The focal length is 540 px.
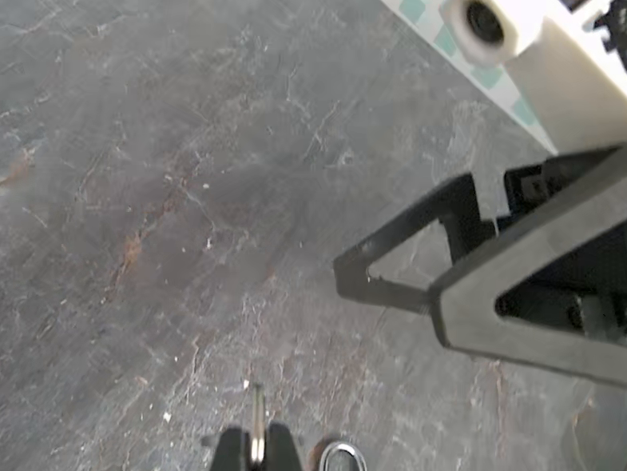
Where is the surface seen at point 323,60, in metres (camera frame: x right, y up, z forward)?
(0.009, 0.170, 0.537)

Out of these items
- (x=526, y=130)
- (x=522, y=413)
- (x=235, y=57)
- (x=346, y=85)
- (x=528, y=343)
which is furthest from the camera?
(x=526, y=130)

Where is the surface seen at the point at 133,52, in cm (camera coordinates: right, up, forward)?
(-16.1, 15.4, 44.8)

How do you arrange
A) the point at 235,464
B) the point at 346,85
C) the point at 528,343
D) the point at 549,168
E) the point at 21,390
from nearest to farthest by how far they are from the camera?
the point at 235,464 → the point at 528,343 → the point at 549,168 → the point at 21,390 → the point at 346,85

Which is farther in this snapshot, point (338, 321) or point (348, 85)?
point (348, 85)

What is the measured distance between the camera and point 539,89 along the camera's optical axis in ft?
0.708

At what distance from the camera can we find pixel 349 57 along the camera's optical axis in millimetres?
554

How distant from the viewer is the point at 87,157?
1.259ft

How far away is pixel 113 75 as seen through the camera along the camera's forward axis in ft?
1.406

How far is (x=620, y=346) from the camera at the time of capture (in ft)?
0.494

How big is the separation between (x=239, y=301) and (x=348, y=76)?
266 millimetres

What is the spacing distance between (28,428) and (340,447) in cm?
18.4

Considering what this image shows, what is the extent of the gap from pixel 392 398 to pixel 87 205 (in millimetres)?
246

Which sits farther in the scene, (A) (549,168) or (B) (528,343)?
(A) (549,168)

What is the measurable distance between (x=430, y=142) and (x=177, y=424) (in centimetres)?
34.1

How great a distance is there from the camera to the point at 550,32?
0.197 m

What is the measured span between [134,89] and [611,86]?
1.157ft

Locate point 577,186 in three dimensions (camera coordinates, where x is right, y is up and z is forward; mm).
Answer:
(72, 14, 157)

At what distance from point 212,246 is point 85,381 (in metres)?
0.121

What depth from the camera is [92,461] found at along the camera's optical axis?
0.302m

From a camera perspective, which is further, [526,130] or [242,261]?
[526,130]

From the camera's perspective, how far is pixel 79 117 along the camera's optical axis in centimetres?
39.7

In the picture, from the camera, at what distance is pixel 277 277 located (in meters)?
0.401
